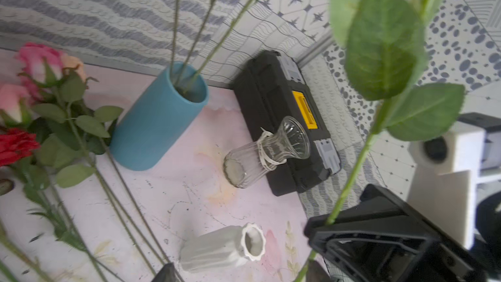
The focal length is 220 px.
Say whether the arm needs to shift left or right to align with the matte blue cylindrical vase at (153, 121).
Left

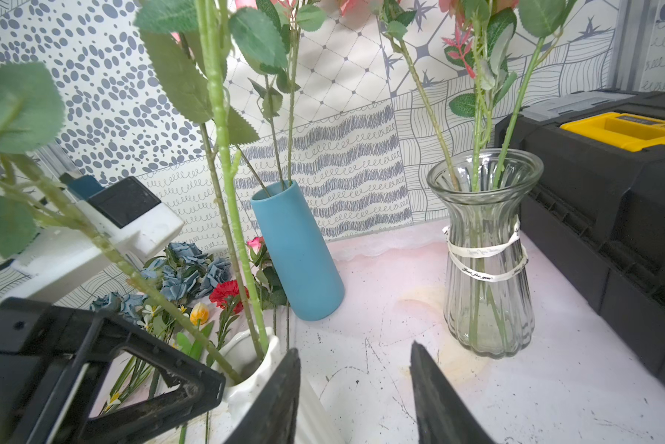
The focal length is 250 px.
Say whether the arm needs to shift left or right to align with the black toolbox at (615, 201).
Right

